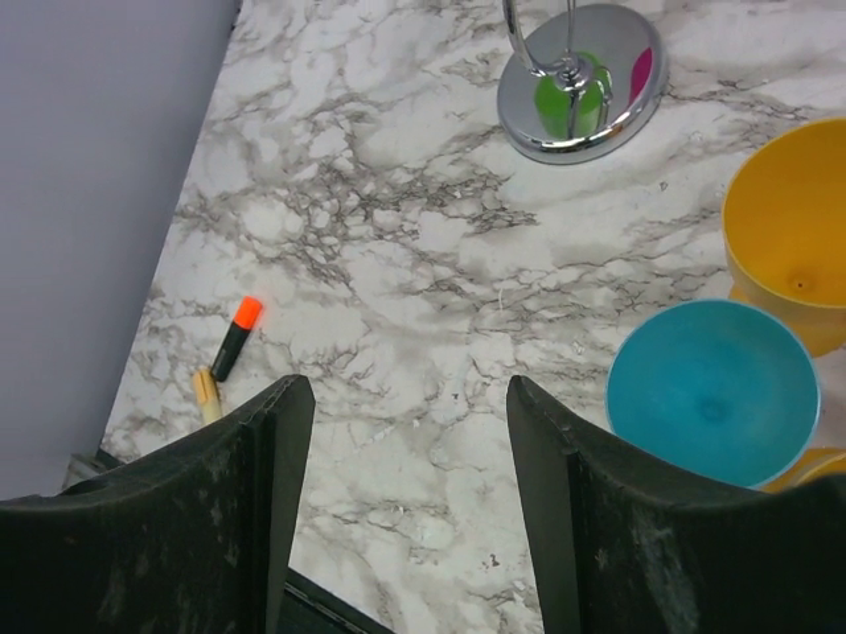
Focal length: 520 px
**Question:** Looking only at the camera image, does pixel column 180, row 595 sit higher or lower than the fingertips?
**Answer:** lower

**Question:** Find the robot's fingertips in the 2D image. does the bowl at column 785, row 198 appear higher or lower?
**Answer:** higher

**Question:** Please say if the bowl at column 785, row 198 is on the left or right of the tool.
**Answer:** right

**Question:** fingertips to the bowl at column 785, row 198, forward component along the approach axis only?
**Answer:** roughly 5.1 in

